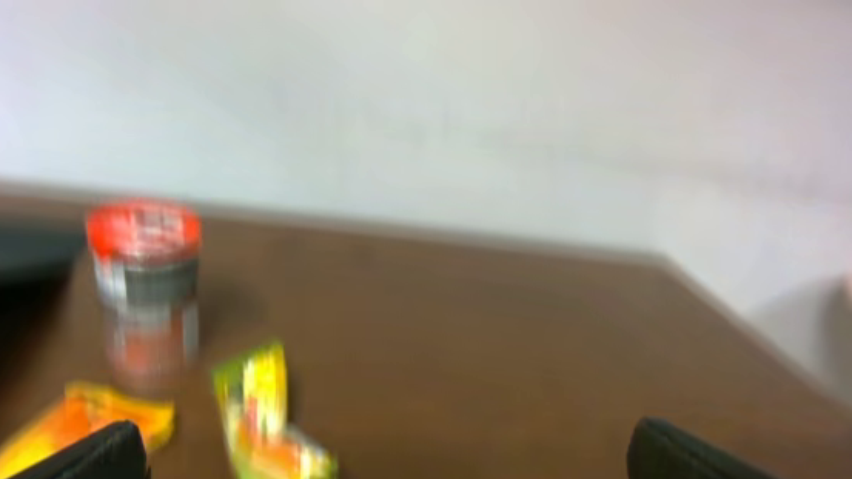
Work out how long the container is.
A: 5.9 cm
B: 13.0 cm
B
Which one's further back, the container or the green packet?
A: the green packet
B: the container
B
For the log: distance between the container near (145, 231) and the green packet near (282, 464)?
A: 9.3 cm
B: 17.4 cm
C: 5.0 cm
B
